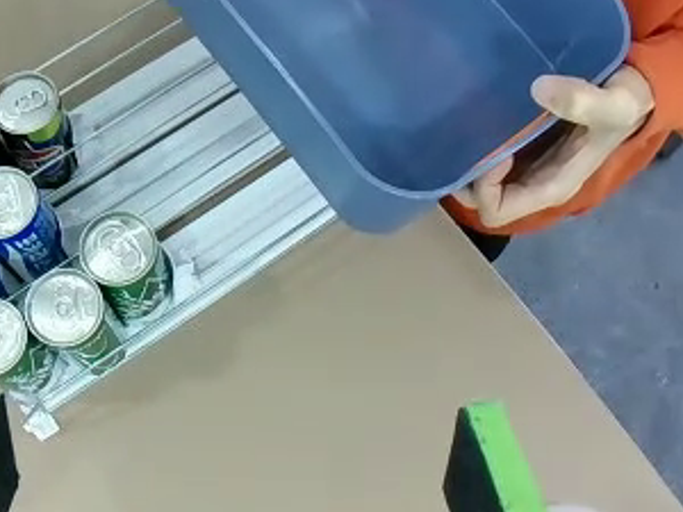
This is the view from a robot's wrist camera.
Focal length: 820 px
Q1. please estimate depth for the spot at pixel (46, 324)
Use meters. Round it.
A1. approx. 0.50 m

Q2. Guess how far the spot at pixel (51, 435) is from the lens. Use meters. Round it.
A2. approx. 0.61 m

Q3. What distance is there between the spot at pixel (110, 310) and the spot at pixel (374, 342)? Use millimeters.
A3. approx. 220 mm

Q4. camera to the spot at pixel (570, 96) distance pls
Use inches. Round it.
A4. approx. 16 in

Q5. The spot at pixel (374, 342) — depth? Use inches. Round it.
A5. approx. 26 in

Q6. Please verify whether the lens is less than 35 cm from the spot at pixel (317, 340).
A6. no

